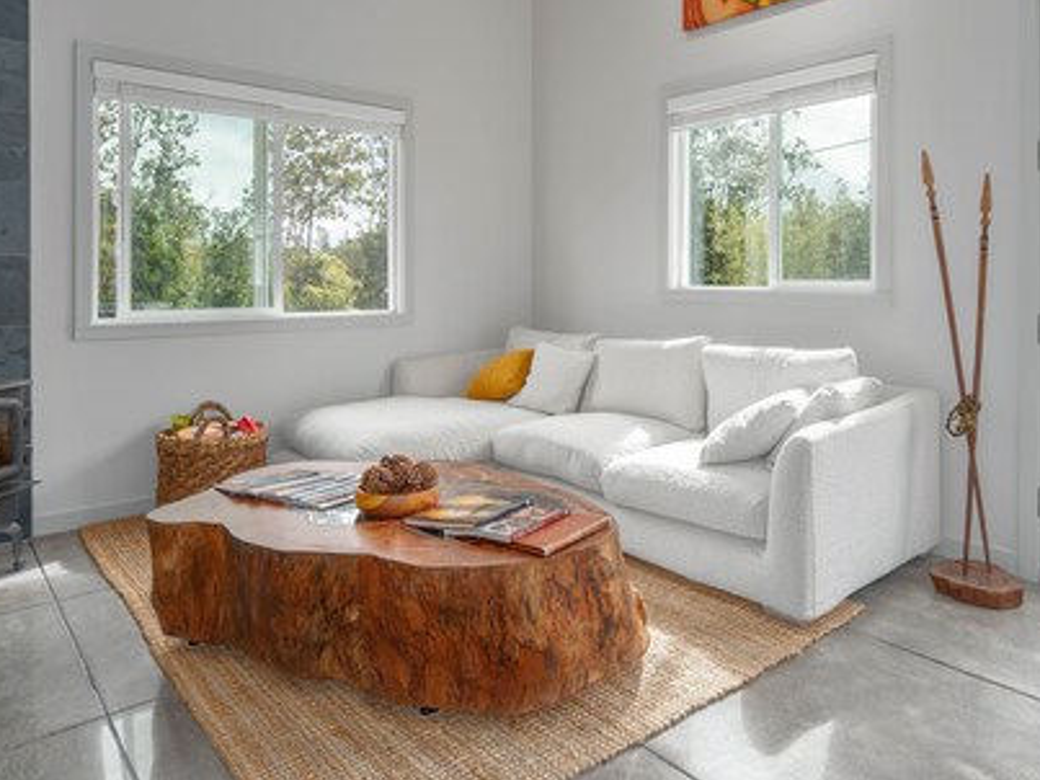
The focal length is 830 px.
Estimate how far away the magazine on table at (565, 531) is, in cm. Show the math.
Endpoints: (525, 553), (606, 513)
Physical size ≈ 23.5 cm
Size in pixels = sqrt((606 - 525)^2 + (553 - 513)^2) = 90 px
Distance = focal length * physical size / size in pixels = 830 * 23.5 / 90 = 216.7 cm
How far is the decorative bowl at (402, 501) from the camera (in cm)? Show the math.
Endpoints: (355, 504), (438, 501)
Physical size ≈ 23.2 cm
Size in pixels = sqrt((438 - 355)^2 + (504 - 501)^2) = 83 px
Distance = focal length * physical size / size in pixels = 830 * 23.2 / 83 = 232.0 cm
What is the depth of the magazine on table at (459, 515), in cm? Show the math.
Endpoints: (407, 525), (528, 501)
Physical size ≈ 34.5 cm
Size in pixels = sqrt((528 - 407)^2 + (525 - 501)^2) = 123 px
Distance = focal length * physical size / size in pixels = 830 * 34.5 / 123 = 232.8 cm
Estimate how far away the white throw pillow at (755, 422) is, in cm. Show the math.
Endpoints: (699, 460), (809, 401)
Physical size ≈ 42.3 cm
Size in pixels = sqrt((809 - 699)^2 + (460 - 401)^2) = 125 px
Distance = focal length * physical size / size in pixels = 830 * 42.3 / 125 = 280.9 cm
